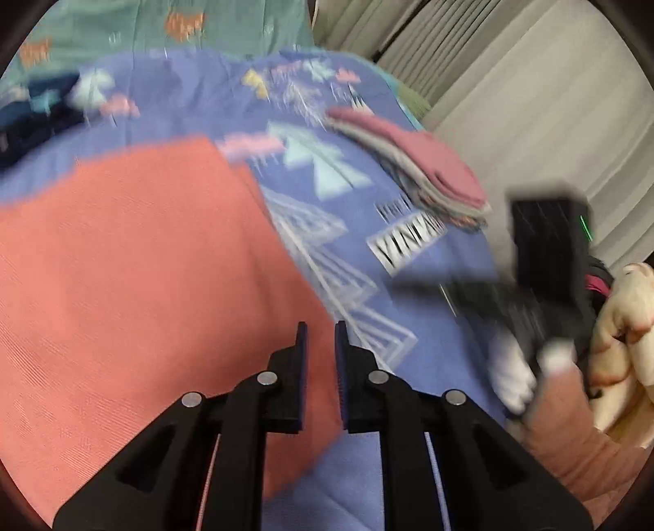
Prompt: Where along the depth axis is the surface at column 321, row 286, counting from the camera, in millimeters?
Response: 188

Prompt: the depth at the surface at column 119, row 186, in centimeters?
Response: 14.2

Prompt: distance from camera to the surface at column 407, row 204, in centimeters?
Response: 28.3

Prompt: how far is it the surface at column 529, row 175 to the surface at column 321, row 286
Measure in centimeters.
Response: 94.8

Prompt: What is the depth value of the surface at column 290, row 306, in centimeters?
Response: 15.4

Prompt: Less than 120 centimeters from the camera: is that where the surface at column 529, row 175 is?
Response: Yes.

